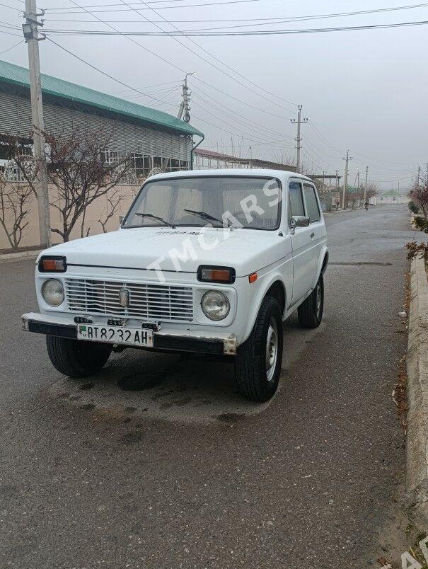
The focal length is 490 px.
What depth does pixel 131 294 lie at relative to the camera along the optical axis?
3568mm

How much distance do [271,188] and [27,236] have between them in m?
15.0

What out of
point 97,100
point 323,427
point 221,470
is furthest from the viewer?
point 97,100

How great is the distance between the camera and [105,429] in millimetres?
3484

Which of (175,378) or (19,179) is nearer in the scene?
(175,378)

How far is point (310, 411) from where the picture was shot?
376 centimetres

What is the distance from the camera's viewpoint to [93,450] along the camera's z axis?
3213mm

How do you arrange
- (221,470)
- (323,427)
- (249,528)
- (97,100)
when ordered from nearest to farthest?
(249,528) < (221,470) < (323,427) < (97,100)

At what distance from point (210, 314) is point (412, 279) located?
6.99 metres

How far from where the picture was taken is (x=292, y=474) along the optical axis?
292 cm

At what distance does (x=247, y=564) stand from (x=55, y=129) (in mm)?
24658

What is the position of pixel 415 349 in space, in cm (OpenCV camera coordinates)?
(194, 63, 471)

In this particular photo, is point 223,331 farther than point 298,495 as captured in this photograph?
Yes

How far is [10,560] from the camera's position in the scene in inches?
89.0

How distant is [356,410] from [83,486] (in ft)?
6.86

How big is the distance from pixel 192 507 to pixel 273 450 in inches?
30.4

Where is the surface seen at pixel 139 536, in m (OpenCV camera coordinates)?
(-0.36, 1.21, 2.41)

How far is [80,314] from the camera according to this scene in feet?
12.3

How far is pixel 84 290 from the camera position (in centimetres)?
371

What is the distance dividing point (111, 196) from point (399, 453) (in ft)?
68.6

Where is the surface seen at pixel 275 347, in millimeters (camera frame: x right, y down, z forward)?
(512, 525, 4085)

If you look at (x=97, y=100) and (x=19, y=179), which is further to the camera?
(x=97, y=100)

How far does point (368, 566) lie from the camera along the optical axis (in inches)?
85.6
